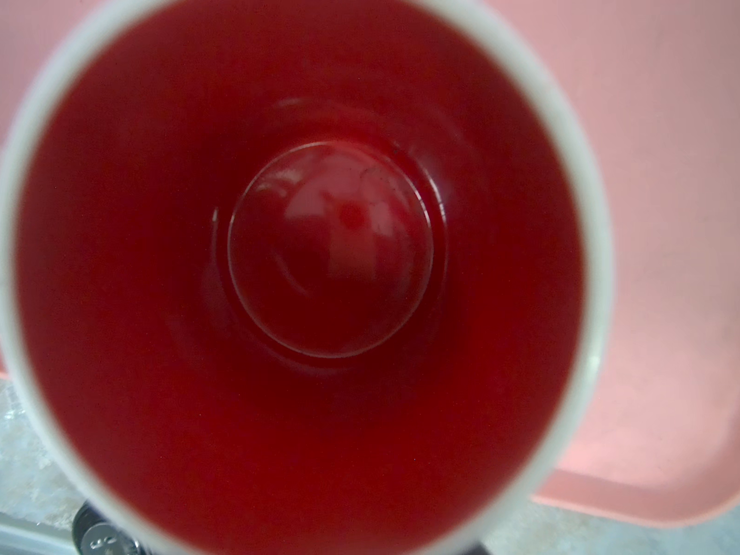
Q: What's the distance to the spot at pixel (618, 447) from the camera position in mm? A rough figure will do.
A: about 143 mm
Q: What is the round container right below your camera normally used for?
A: Holding drinks
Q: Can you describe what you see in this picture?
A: I'm looking straight down into an empty cup with a glossy red inside and a pale rim, with a pink tray beneath it.
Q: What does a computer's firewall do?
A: It monitors network traffic and blocks connections that aren't allowed.
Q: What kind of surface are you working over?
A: There is a pink tray with rounded corners on a mottled grey surface.
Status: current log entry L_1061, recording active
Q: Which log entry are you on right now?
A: L_1061
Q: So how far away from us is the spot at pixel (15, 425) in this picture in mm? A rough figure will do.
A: about 133 mm
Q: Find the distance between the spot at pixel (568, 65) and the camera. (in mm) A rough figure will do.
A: about 113 mm
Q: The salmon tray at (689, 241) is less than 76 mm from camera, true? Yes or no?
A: no
